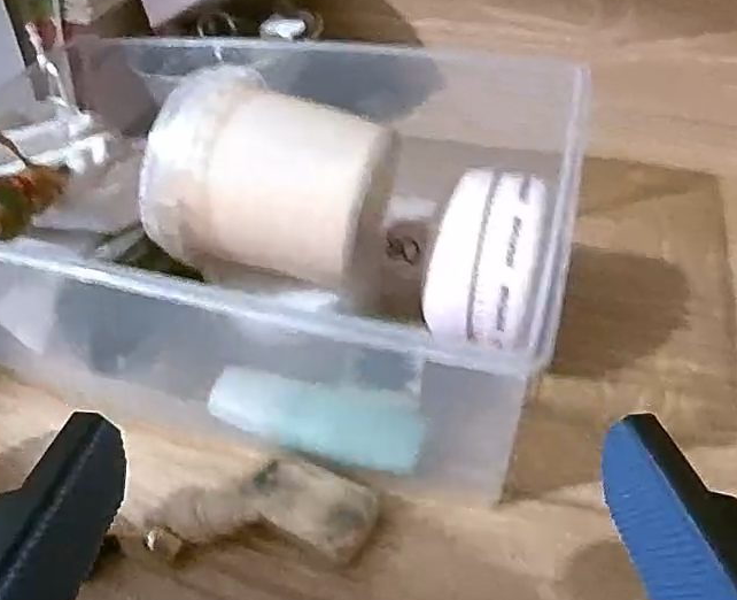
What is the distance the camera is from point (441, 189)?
32.1cm

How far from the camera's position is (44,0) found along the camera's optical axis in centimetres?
32.2

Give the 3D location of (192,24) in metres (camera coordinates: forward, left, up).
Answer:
(0.350, 0.094, 0.145)

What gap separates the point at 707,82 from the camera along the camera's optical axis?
0.342 meters

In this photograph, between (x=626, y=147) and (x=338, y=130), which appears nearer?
(x=338, y=130)

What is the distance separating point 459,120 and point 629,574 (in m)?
0.192

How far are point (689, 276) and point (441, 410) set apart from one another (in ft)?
0.500

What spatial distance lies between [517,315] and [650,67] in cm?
22.1

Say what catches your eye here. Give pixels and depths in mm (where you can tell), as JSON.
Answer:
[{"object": "clear bin", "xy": [487, 384]}, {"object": "round white case", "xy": [491, 261], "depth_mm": 207}, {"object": "small furry trinket", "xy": [280, 504], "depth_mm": 203}, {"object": "cream jar", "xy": [274, 193], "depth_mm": 203}]

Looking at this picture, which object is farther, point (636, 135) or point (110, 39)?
point (636, 135)

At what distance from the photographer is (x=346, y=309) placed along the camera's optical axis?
9.18 inches

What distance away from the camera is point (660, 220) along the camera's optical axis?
0.301m

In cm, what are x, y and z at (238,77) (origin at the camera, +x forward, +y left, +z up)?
(21.5, 4.1, 7.0)

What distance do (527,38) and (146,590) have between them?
0.324 m

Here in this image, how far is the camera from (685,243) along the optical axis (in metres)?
0.288

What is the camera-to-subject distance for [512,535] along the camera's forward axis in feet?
0.657

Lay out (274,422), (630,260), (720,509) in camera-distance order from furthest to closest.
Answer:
(630,260) > (274,422) > (720,509)

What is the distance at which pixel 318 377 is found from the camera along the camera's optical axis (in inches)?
7.31
